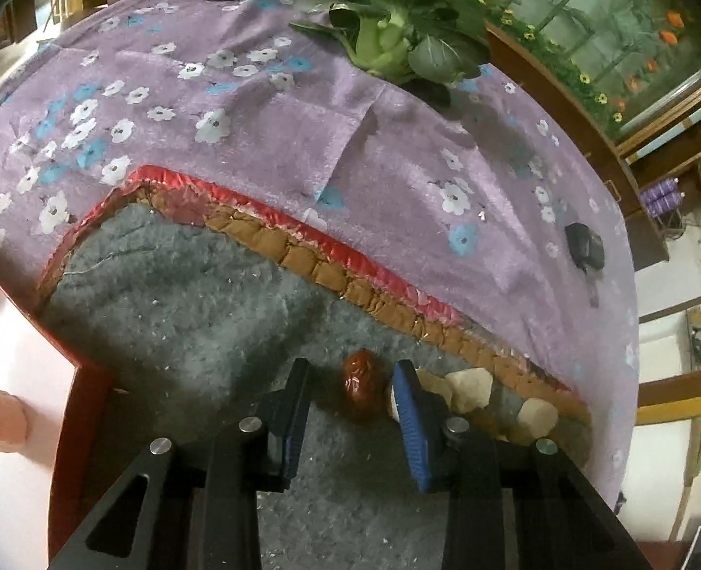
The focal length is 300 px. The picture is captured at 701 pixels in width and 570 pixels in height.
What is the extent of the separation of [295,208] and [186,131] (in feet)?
0.283

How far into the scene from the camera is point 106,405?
86 mm

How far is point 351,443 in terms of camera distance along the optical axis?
0.121 meters

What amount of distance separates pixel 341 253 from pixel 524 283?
0.436ft

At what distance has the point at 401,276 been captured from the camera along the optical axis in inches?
6.06

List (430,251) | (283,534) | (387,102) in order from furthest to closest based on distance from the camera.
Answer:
(387,102) > (430,251) > (283,534)

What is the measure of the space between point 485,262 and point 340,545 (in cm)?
18.5

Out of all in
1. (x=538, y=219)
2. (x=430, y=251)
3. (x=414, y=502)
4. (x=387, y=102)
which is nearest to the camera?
(x=414, y=502)

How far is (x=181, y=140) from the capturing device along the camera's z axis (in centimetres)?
13.9

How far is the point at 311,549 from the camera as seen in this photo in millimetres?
98

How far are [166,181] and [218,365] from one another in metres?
0.092

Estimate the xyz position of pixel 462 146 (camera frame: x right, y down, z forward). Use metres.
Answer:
(0.092, -0.115, 0.218)

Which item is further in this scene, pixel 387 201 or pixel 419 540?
pixel 387 201

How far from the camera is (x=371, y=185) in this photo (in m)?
0.174

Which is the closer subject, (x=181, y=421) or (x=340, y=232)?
(x=181, y=421)

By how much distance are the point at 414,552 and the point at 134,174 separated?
0.246m

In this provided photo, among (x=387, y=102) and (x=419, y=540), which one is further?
(x=387, y=102)

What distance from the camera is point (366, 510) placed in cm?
11.3

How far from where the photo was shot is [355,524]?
0.109m

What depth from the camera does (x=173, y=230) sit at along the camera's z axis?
0.383 feet

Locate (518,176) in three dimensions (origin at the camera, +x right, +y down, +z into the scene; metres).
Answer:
(0.166, -0.109, 0.253)

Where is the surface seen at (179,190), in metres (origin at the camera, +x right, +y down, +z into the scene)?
(-0.081, -0.046, 0.123)

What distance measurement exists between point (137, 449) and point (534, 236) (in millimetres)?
309
